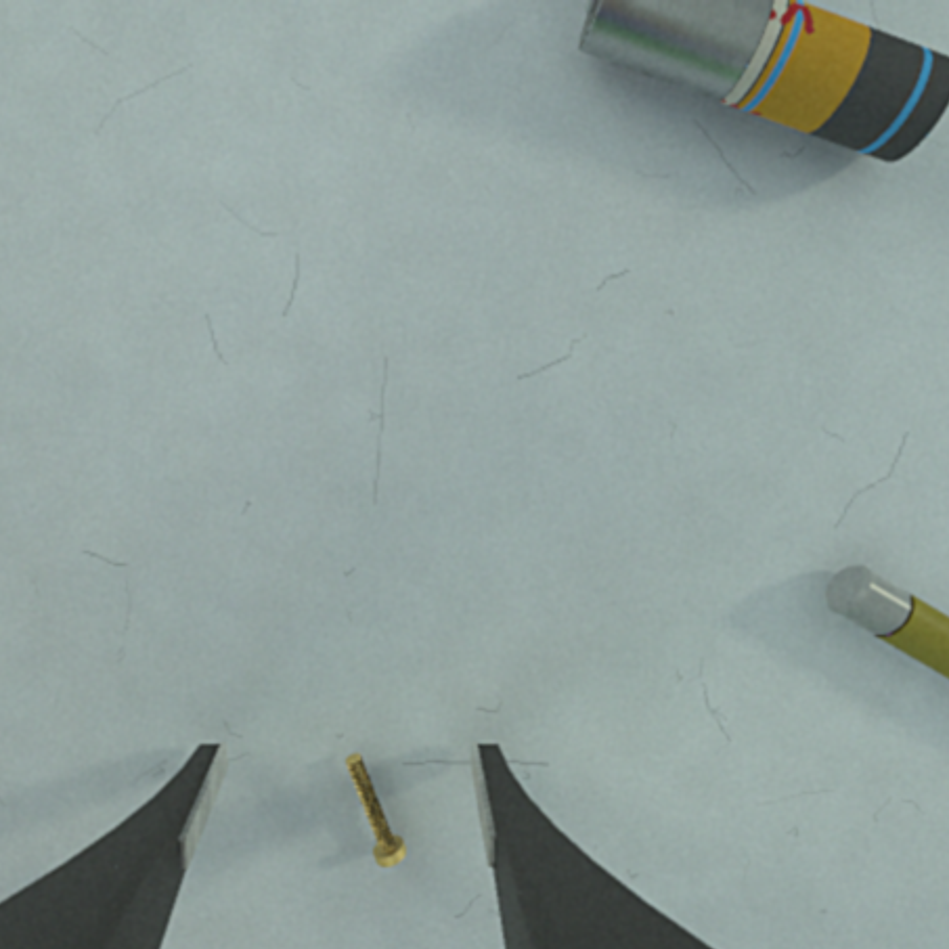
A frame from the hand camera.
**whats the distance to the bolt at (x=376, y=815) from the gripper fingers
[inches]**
0.6 inches

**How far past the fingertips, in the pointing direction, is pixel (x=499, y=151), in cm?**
1.0 centimeters

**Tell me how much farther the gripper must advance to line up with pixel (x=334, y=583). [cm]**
0.6 centimeters

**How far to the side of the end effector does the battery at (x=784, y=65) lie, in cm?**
right by 8.0 centimeters

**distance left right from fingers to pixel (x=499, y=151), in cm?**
right by 3.2 centimeters

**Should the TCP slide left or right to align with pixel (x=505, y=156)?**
right

